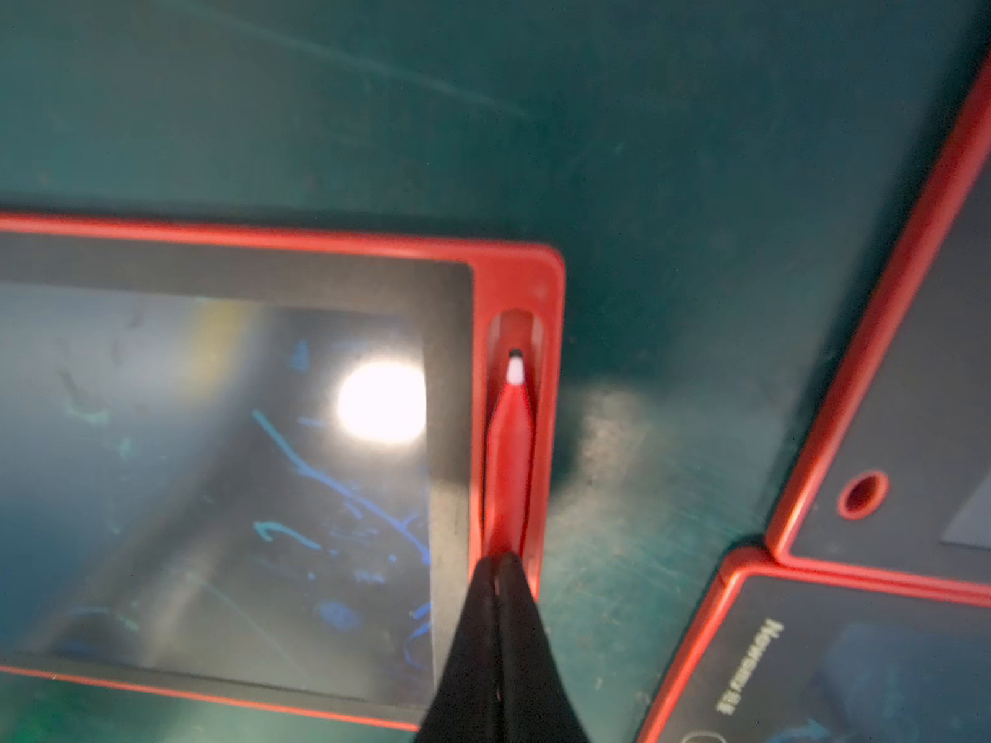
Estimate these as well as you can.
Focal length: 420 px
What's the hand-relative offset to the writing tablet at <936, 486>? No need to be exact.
You'd move 84 mm to the right, 28 mm up and 2 mm forward.

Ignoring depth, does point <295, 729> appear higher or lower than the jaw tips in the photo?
In the photo, point <295, 729> appears lower than the jaw tips.

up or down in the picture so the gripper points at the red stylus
Up from the camera's view.

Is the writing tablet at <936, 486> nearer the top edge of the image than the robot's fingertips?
Yes.

